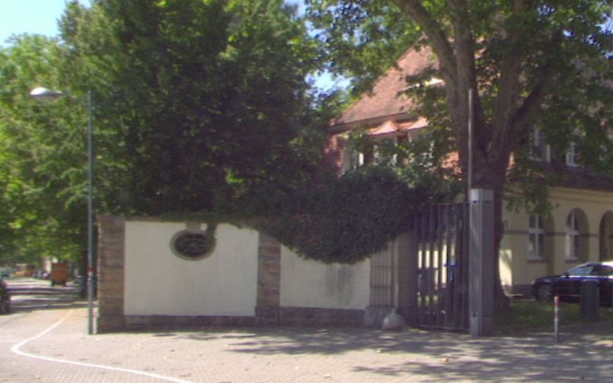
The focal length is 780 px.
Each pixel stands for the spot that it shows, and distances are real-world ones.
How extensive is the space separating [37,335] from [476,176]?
37.9ft

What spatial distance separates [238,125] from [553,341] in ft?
33.2

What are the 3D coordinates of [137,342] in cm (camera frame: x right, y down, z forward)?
(-343, 301, 1633)

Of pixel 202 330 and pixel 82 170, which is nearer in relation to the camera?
pixel 202 330

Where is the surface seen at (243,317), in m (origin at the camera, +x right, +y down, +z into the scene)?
(-1.58, 3.08, 19.89)

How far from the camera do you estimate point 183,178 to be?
21711 mm

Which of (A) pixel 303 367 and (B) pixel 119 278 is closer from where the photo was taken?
(A) pixel 303 367

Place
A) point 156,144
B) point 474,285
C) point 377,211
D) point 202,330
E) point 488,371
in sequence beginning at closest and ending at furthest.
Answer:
point 488,371, point 474,285, point 377,211, point 202,330, point 156,144

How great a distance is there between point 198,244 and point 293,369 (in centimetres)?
1005

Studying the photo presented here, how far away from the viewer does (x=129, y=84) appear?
1995 centimetres

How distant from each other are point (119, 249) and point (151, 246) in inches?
30.0

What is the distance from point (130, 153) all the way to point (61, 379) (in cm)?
1067

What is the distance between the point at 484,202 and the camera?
16314 mm

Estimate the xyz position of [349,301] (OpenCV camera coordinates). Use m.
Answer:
(1.05, 2.55, 18.77)

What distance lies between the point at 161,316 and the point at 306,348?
6.63 m

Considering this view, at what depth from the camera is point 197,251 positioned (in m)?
20.4

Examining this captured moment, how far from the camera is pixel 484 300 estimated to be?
16.1 meters

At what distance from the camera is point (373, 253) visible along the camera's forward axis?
18.3 m

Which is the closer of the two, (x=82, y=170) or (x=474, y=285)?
(x=474, y=285)

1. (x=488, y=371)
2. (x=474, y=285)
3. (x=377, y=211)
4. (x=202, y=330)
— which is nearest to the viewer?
(x=488, y=371)

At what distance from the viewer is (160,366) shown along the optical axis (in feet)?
40.1

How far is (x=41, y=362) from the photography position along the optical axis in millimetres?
13023

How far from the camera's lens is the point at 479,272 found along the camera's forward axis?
16197mm
